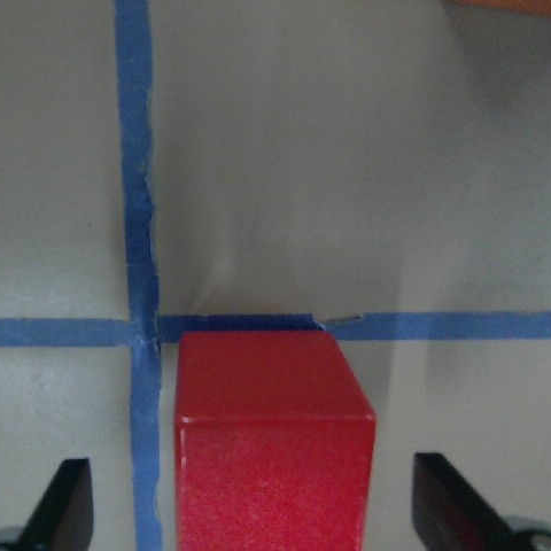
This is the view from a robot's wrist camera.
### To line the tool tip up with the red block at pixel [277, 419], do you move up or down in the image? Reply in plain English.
Up, toward the red block at pixel [277, 419].

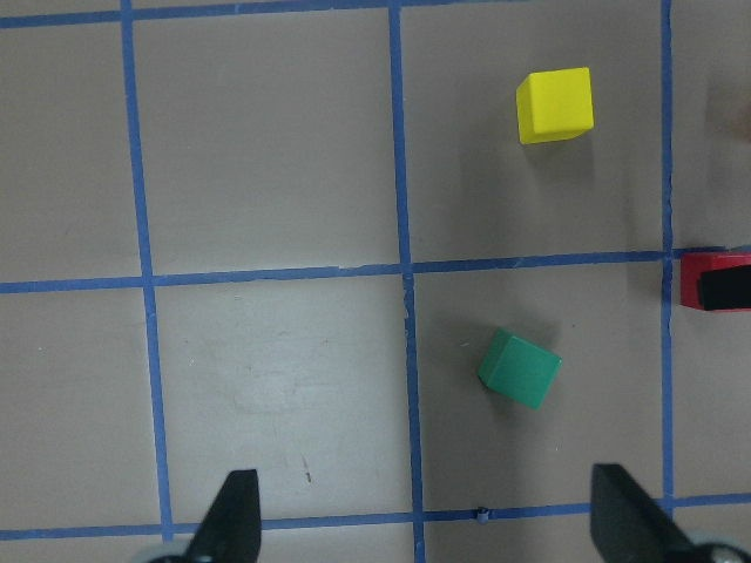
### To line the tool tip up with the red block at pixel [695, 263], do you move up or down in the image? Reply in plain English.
Up, toward the red block at pixel [695, 263].

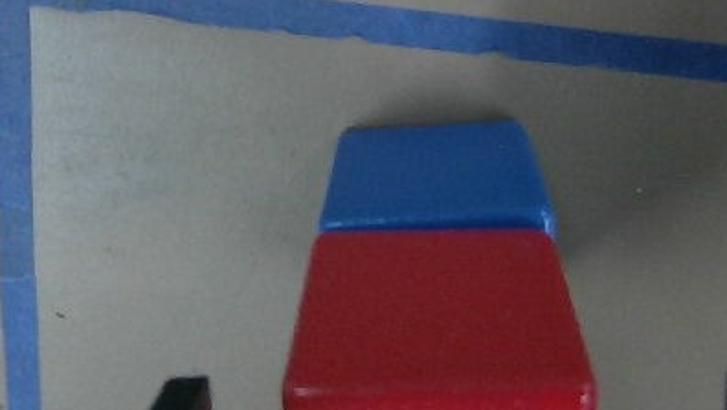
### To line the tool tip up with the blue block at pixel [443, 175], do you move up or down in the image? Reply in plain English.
Up, toward the blue block at pixel [443, 175].

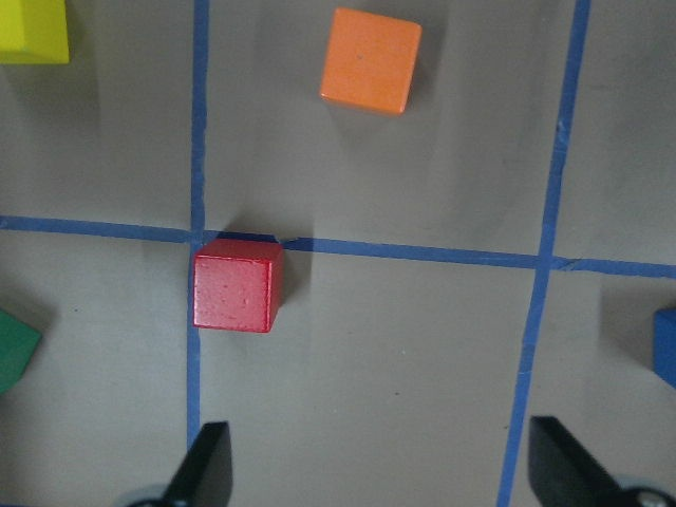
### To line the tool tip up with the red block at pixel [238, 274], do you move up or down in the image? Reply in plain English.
Up, toward the red block at pixel [238, 274].

